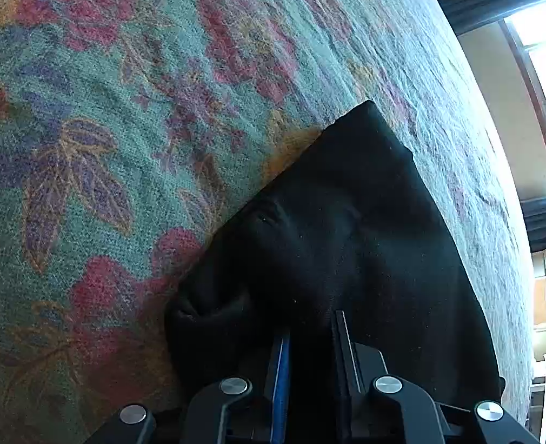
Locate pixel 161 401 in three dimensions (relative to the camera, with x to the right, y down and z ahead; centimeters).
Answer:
(-3.7, 5.6, 9.1)

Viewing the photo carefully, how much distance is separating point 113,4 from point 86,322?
120 millimetres

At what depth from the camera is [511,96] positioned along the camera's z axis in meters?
2.377

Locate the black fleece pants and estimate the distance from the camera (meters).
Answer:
(352,229), 0.143 meters

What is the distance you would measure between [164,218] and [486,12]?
322.4 centimetres

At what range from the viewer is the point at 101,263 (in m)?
0.090

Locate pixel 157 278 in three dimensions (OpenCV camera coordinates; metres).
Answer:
(-0.038, 0.018, 0.102)

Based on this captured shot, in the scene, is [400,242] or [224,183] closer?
[224,183]

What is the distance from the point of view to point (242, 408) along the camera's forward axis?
0.066m

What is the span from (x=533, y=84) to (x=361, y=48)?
329.1 cm

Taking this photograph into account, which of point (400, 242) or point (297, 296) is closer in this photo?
point (297, 296)

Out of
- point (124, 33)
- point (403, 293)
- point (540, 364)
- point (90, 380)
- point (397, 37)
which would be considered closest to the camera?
point (90, 380)

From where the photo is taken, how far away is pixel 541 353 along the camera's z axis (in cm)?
181.5

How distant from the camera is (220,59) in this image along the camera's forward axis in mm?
140

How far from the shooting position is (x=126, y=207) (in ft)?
0.326

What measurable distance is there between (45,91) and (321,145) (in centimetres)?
12.6

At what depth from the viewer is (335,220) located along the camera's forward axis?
0.454 feet

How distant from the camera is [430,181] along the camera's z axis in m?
0.305
